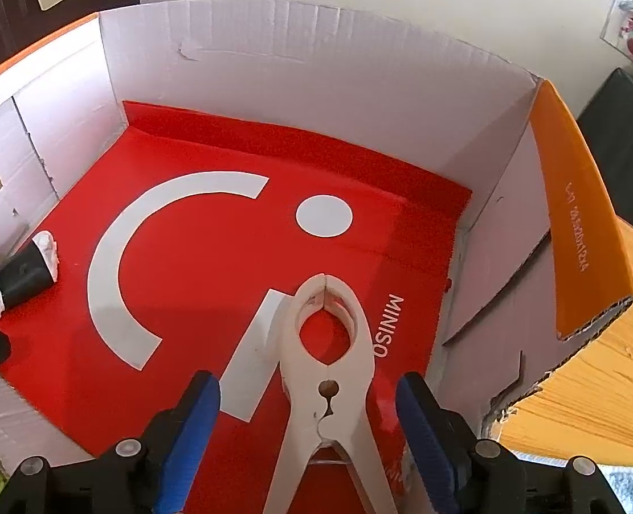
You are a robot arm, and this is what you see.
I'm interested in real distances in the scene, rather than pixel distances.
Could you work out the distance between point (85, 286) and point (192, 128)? ~13.2 cm
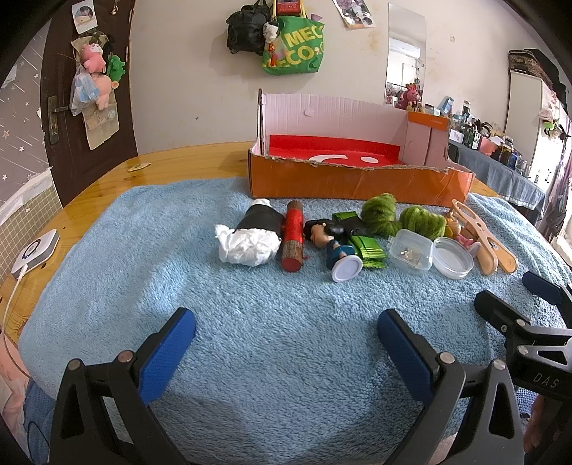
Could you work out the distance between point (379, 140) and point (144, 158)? ~47.9 cm
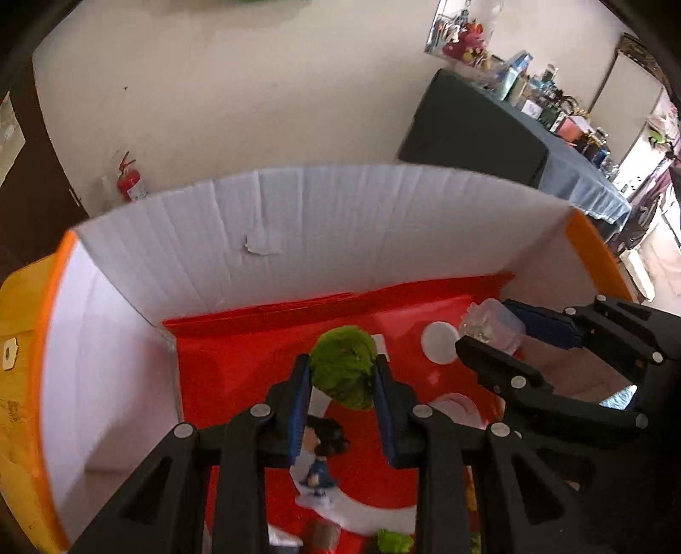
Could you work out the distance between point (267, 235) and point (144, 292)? ~6.8 cm
